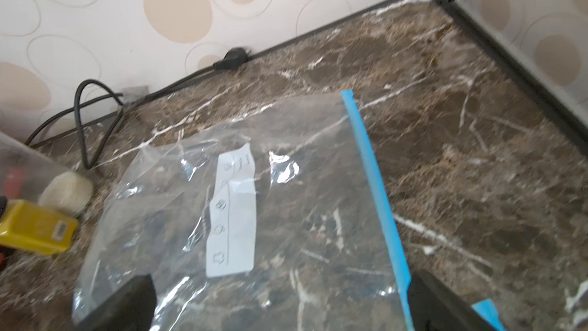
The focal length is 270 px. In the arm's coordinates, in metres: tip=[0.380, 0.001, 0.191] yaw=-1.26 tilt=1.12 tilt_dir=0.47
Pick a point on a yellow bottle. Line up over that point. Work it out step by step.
Yellow bottle: pixel (13, 223)
Going straight down, the gripper lands at: (346, 323)
Gap right in the image: about -0.361 m
Gap up in the image: about 0.090 m
Image right, in the arm's axes = (cos(yaw), sin(yaw)) = (cos(-1.26), sin(-1.26)) = (0.306, -0.952)
Image up, in the arm's axes = (-sin(yaw), cos(yaw)) = (0.952, 0.306)
Move = gap right * image right + gap up * image up = -0.361 * (0.306, -0.952) + 0.090 * (0.952, 0.306) = (-0.025, 0.371) m
New position = tip + move = (0.380, 0.001) + (-0.025, 0.371) = (0.355, 0.372) m
Distance to move = sqrt((-0.025)^2 + 0.371^2) = 0.372 m
Already lined up (within 0.02 m)? 0.372 >= 0.02, so no
